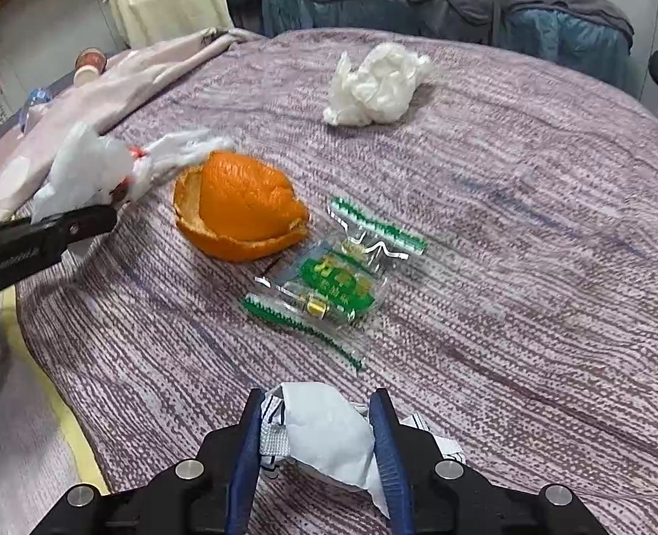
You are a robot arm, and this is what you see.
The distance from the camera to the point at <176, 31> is 1.13 metres.
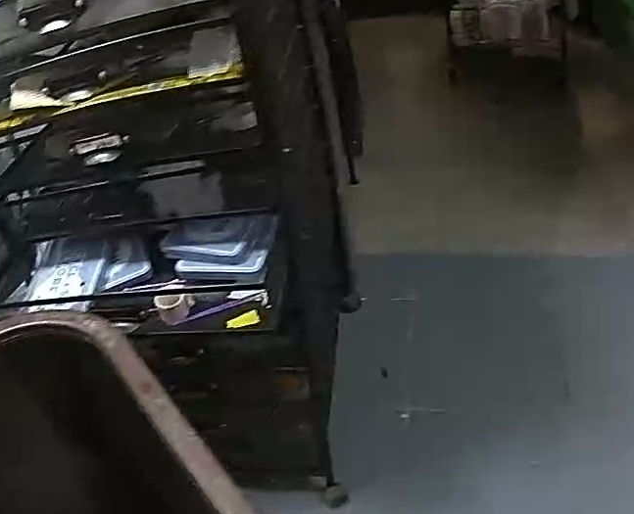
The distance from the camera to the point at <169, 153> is 0.59 metres.
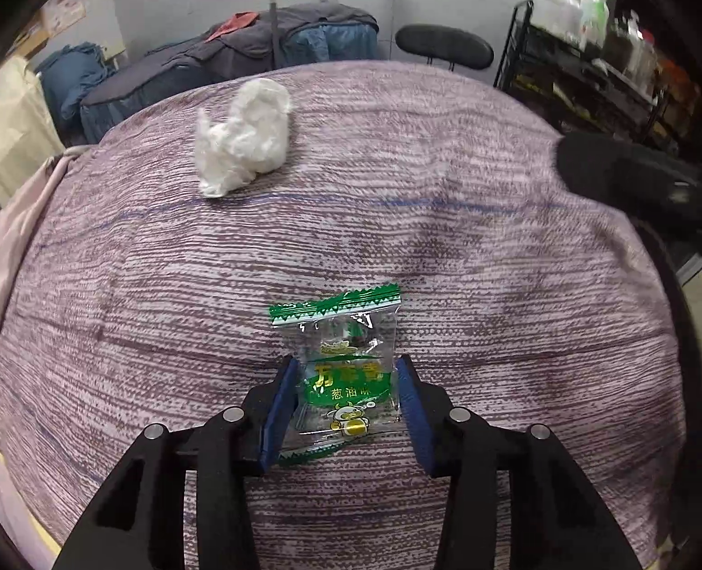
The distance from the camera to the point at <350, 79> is 0.19 metres.
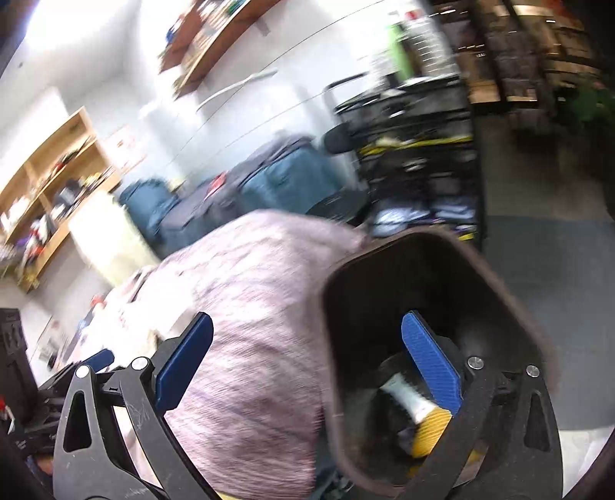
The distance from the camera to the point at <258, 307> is 0.26 metres.
